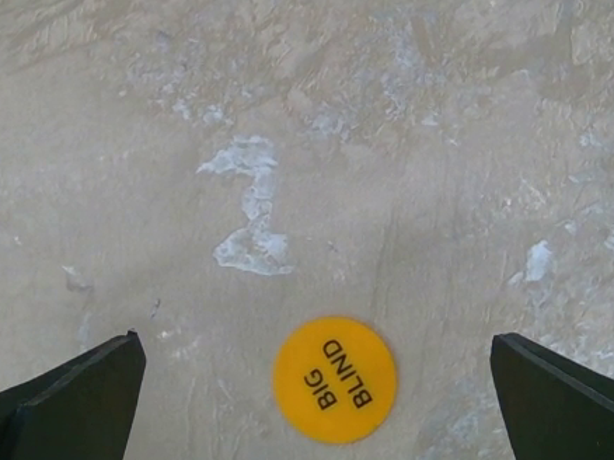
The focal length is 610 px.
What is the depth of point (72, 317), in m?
0.256
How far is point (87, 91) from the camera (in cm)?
26.6
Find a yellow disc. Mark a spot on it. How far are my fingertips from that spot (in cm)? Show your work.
Where the fingertips would meet: pixel (316, 345), depth ≈ 14.6 cm
Yellow disc: pixel (334, 363), depth ≈ 24.0 cm
Forward = object depth - fingertip depth = 24.0 - 14.6 = 9.4 cm
Right of the fingertips ≈ 0.6 cm
Down from the fingertips ≈ 3.0 cm
Distance = √(forward² + right² + down²) = √(9.4² + 0.6² + 3.0²) = 9.9 cm
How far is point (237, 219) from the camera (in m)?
0.253
